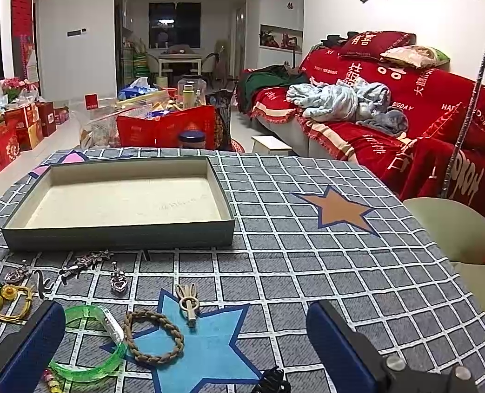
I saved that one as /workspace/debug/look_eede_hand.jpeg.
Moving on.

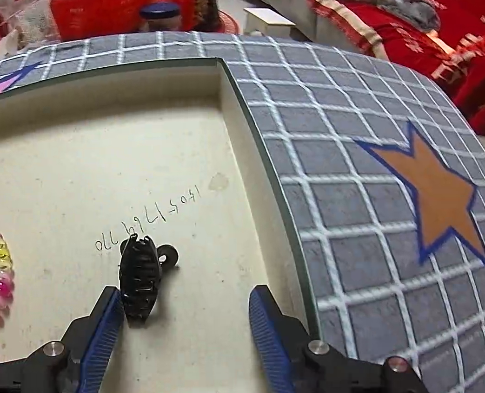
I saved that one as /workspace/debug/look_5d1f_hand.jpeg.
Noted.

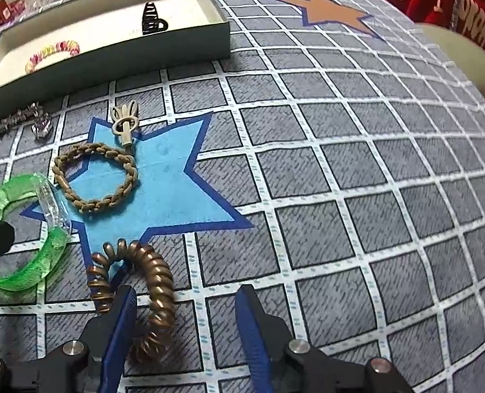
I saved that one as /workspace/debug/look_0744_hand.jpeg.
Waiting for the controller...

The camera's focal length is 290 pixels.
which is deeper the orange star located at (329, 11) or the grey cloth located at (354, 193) The orange star.
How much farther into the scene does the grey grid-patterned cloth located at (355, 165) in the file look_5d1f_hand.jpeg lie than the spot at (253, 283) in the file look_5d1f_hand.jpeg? 0.07 m.
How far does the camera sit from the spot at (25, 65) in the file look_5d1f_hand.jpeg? 0.24 m.
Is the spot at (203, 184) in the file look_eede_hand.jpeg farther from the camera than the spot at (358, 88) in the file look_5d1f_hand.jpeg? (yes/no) Yes.
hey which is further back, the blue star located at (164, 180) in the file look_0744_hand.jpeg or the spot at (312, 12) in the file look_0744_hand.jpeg The spot at (312, 12) in the file look_0744_hand.jpeg.
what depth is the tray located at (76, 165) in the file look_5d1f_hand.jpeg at 0.15 m.
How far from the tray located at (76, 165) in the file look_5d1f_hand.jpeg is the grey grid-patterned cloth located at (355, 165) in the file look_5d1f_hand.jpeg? 0.19 m.
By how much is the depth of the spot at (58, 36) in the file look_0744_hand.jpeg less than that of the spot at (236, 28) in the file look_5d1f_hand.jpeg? 0.54 m.
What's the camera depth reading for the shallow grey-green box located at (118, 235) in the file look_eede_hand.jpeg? 0.29 m.
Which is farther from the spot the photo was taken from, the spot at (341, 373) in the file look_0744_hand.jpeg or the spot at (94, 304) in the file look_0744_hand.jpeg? The spot at (94, 304) in the file look_0744_hand.jpeg.
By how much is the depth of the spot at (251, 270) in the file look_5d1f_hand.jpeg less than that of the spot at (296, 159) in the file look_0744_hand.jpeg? 0.03 m.
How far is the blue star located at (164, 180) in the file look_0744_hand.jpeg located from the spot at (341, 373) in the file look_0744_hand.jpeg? 0.13 m.
